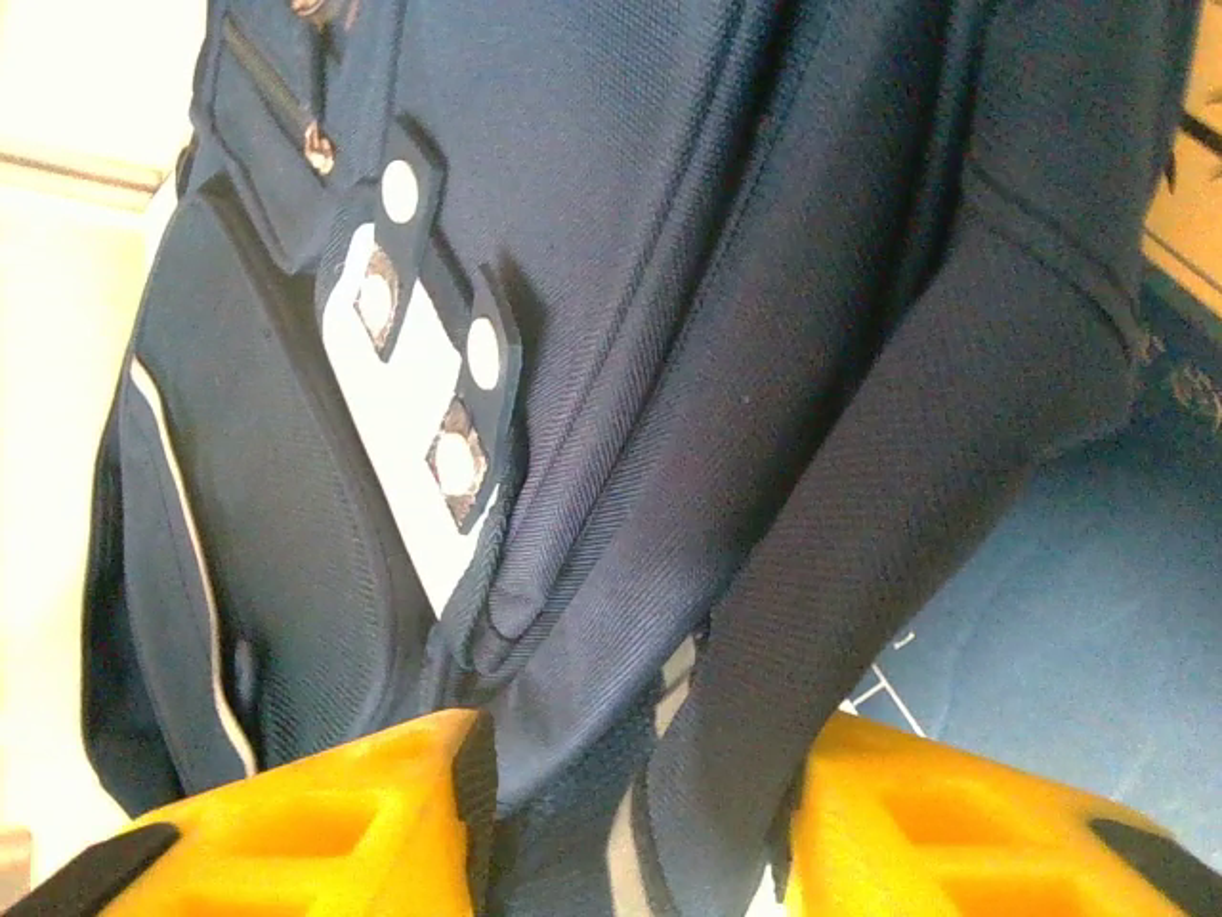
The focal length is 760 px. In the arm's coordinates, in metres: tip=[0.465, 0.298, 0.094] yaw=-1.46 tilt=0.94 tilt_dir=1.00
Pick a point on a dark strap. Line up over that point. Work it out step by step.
Dark strap: at (841, 575)
Where the gripper would land: (896, 665)
Offset right in the picture ≈ 0.030 m, ignoring height (the point only appears left of the landing spot because of the viewpoint)
Offset up in the picture ≈ 0.022 m
Picture right, in the arm's axes = (cos(yaw), sin(yaw)) = (cos(-1.46), sin(-1.46)) = (0.111, -0.994)
Picture up, in the arm's axes = (-sin(yaw), cos(yaw)) = (0.994, 0.111)
Move = offset right × picture right + offset up × picture up = 0.030 × (0.111, -0.994) + 0.022 × (0.994, 0.111) = (0.025, -0.027) m
Target = tip + move = (0.465, 0.298) + (0.025, -0.027) = (0.490, 0.271) m
Distance to move = √(0.025² + (-0.027)²) = 0.037 m
Lined up already (within 0.02 m)? 0.037 ≥ 0.02, so no
